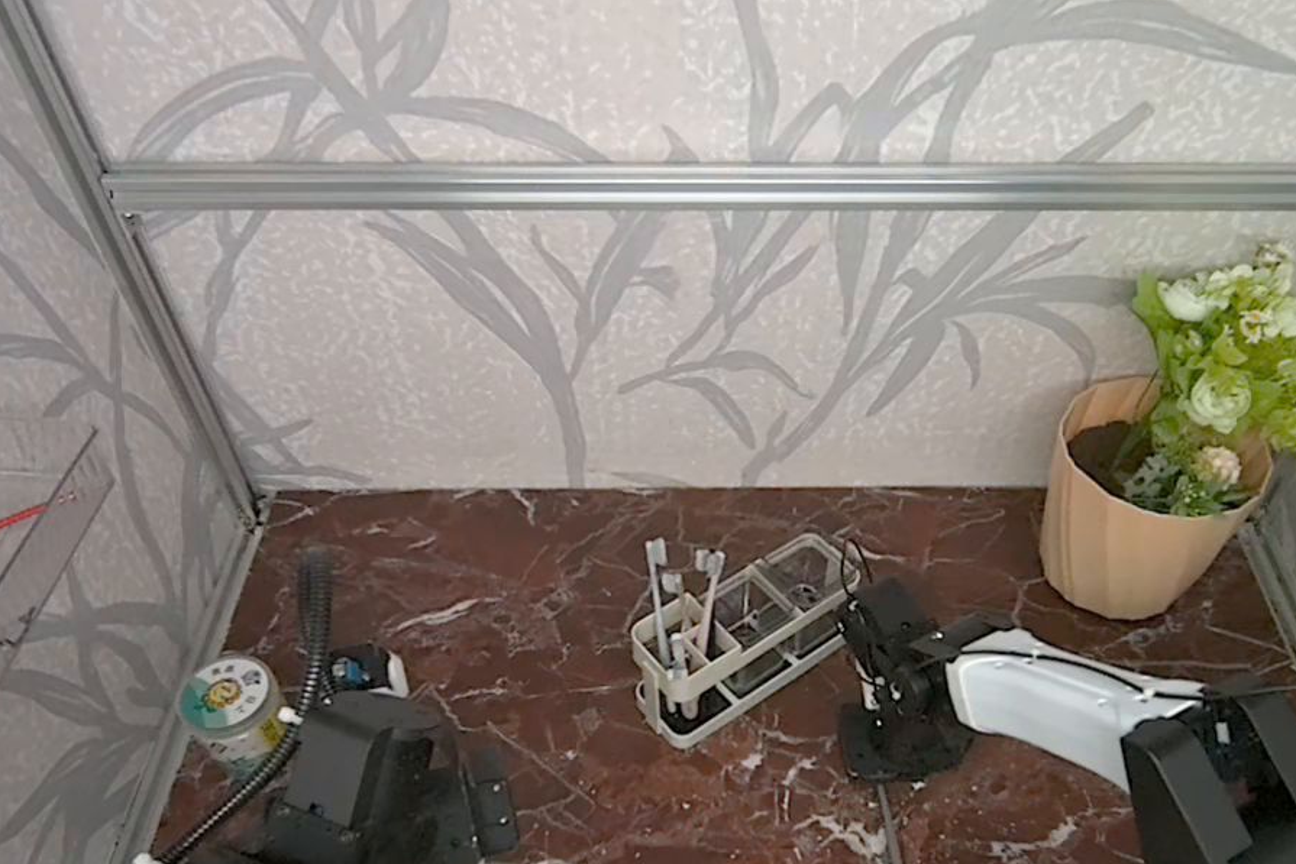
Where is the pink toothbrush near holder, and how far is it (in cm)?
(710, 560), 92.4 cm
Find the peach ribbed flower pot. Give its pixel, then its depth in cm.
(1114, 553), 102.9 cm
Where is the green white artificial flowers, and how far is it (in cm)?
(1243, 374), 93.3 cm
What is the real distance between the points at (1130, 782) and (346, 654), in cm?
45.1
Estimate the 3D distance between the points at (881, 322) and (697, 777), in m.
0.51
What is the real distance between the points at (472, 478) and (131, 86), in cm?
50.6
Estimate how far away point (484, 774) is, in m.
0.67
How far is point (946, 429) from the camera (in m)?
1.21
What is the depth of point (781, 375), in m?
1.16
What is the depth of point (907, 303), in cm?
108.9
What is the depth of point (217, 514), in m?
1.23
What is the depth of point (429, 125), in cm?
93.9
